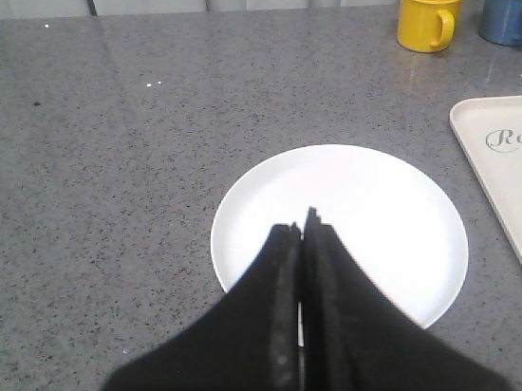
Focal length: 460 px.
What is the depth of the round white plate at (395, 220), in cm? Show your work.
Real span ≈ 18.6 cm
Opposite edges: (220, 204), (467, 251)
Span in pixels = √((467 - 220)² + (251 - 204)²) = 251 px
Distance = focal length · real span / span in pixels = 460 · 18.6 / 251 = 34.1 cm
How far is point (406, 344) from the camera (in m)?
0.066
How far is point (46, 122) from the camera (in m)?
0.478
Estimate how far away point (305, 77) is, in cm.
53.7
